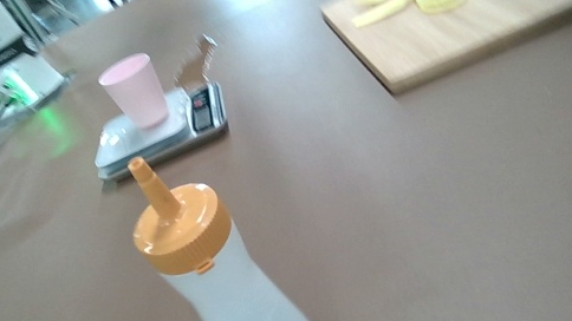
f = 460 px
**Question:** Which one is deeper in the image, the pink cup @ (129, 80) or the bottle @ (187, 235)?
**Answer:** The pink cup

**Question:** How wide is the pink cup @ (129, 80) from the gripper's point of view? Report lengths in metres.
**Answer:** 0.067 meters

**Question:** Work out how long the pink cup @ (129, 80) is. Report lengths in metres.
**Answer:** 0.101 meters

